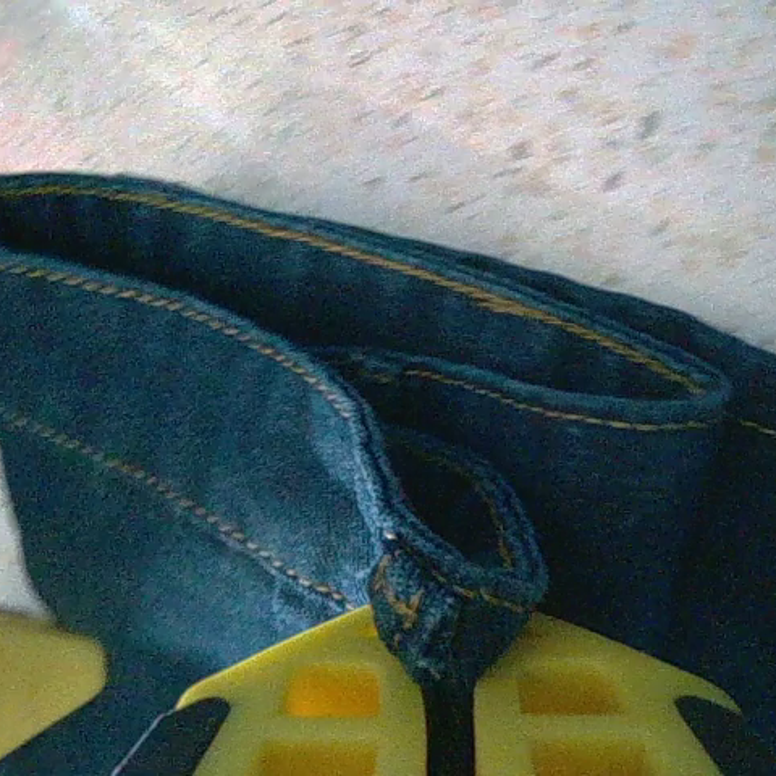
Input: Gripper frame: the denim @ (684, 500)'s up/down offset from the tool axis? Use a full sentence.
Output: In the wrist camera image, the vertical offset of the denim @ (684, 500) from the gripper's pointing line is 9 mm up.
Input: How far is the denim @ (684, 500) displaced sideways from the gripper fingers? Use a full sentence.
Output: I need to move sideways to line up with the denim @ (684, 500), and the move is 40 mm right.
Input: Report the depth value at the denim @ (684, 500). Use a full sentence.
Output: The z-distance from the camera to the denim @ (684, 500) is 106 mm.
